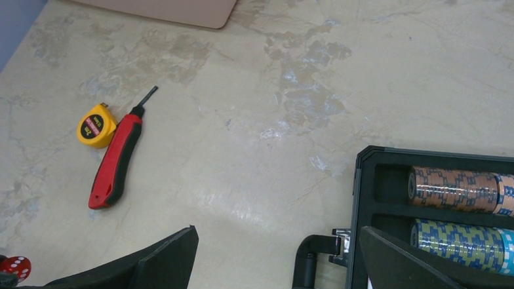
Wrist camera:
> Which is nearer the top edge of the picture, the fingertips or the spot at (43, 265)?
the fingertips
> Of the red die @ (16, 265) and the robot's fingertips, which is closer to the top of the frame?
the robot's fingertips
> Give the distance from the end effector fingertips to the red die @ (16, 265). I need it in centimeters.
25.9
